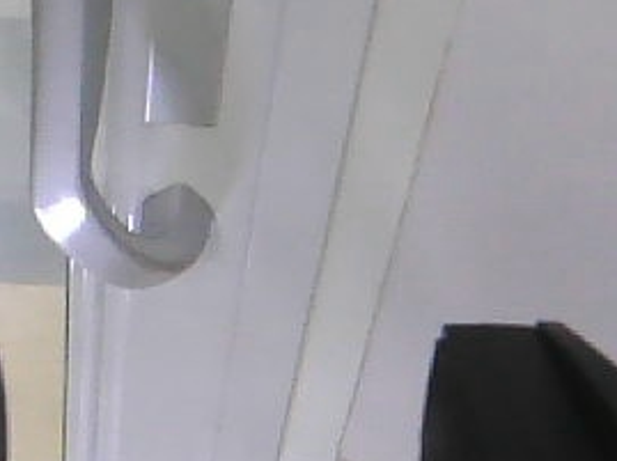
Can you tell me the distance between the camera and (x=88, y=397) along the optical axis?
1.735 ft

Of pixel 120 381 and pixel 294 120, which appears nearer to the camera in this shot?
pixel 294 120

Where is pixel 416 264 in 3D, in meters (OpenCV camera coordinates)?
(0.046, 0.014, 0.492)

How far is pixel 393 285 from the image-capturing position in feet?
1.640

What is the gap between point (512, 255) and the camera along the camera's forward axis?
0.493 meters

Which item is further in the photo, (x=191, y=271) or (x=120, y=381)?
(x=120, y=381)

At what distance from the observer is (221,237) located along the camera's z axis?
0.450 m

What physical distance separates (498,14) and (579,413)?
31.6 centimetres

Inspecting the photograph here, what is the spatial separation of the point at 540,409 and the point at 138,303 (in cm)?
38.8

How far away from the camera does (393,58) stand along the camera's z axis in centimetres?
40.2

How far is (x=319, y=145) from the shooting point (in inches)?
16.54

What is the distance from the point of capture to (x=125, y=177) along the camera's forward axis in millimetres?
415

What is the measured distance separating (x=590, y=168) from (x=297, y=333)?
14.0cm

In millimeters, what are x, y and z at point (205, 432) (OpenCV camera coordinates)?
(-49, 94, 548)

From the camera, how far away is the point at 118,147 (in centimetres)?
40.5

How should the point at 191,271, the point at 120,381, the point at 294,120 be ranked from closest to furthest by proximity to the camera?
the point at 294,120 < the point at 191,271 < the point at 120,381

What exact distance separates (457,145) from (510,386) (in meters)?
0.345

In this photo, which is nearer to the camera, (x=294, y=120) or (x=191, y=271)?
(x=294, y=120)

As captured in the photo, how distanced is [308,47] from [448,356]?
287 millimetres

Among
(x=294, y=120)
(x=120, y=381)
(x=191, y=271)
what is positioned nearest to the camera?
(x=294, y=120)

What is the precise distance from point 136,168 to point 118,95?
3.4cm

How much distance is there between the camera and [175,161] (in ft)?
1.370

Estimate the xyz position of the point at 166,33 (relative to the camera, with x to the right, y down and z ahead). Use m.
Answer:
(-0.047, -0.066, 0.375)
